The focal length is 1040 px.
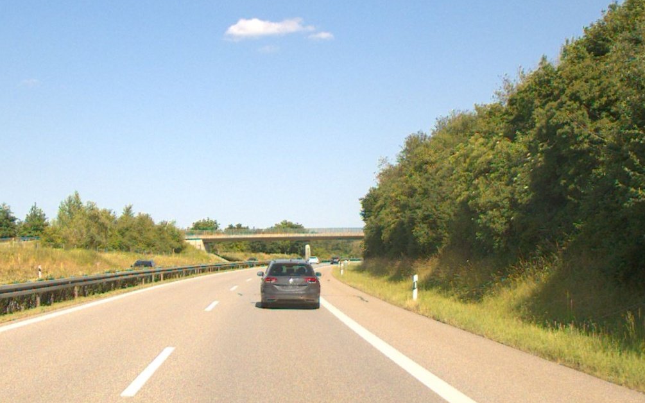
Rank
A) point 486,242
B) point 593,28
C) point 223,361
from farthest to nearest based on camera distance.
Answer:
1. point 486,242
2. point 593,28
3. point 223,361

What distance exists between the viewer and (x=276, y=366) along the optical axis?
1442cm

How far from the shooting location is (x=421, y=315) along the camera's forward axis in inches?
1092

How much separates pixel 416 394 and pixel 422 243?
49473 millimetres

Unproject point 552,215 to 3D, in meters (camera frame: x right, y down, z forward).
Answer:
(7.96, 0.47, 36.38)

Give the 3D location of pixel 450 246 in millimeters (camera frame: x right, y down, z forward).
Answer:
(6944, 2364, 57031)

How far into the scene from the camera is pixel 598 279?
2616 cm

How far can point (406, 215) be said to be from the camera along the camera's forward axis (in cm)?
6514

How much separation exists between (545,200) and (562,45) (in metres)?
9.84

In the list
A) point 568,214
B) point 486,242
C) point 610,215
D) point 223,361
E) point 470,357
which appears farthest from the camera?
point 486,242

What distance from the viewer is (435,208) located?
198 feet

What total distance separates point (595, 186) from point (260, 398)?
19778mm

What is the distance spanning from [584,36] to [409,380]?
105ft

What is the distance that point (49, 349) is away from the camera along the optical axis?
16.2 m

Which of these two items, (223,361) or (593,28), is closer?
(223,361)

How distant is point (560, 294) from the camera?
30611 millimetres

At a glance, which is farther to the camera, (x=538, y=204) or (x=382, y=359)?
(x=538, y=204)

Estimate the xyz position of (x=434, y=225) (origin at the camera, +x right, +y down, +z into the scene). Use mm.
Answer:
(6507, 1362, 60721)

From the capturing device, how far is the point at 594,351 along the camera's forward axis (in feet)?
52.6

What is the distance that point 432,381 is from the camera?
42.7 feet

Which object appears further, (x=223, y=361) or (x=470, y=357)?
(x=470, y=357)

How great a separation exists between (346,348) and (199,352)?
2701mm

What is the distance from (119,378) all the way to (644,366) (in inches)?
274
